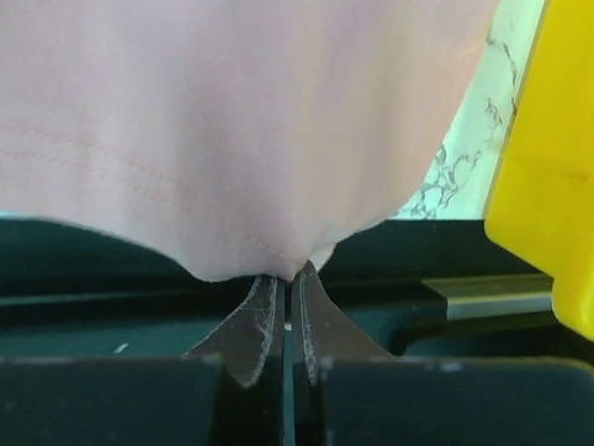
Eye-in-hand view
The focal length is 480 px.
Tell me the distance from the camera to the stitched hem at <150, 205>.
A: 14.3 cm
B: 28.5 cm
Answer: A
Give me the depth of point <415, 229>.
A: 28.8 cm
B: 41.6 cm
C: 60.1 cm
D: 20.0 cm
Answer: D
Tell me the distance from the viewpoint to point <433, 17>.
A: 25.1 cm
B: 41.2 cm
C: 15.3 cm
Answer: C
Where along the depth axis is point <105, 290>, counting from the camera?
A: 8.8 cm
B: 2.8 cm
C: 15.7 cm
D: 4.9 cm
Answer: C
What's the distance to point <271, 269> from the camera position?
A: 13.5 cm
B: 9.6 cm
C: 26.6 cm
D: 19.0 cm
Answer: A
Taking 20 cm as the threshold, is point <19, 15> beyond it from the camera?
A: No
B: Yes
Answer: A
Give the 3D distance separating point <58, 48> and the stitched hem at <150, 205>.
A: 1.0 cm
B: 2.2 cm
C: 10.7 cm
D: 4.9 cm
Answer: D
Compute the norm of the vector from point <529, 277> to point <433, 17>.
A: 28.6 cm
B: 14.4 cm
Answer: B
